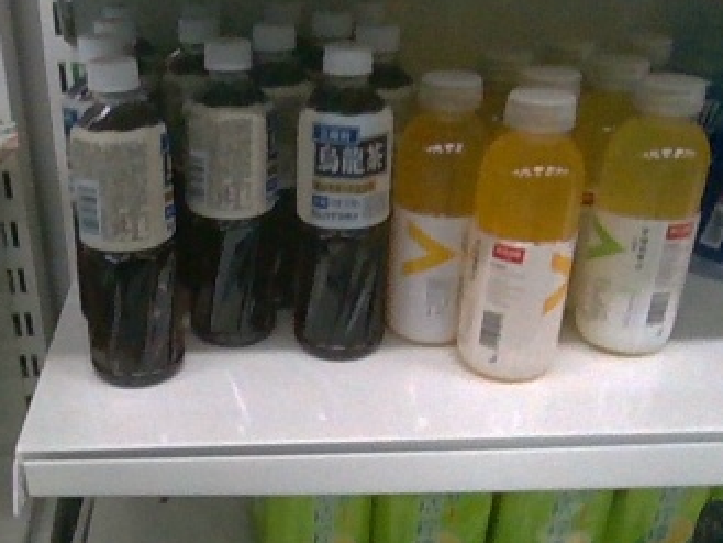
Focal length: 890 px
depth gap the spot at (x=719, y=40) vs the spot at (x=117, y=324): 18.2 centimeters
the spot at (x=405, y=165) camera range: 60.2 centimeters
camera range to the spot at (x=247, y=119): 56.9 centimeters
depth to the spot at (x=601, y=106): 61.9 centimeters
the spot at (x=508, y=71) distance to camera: 60.7 centimeters
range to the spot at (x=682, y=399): 60.3 centimeters
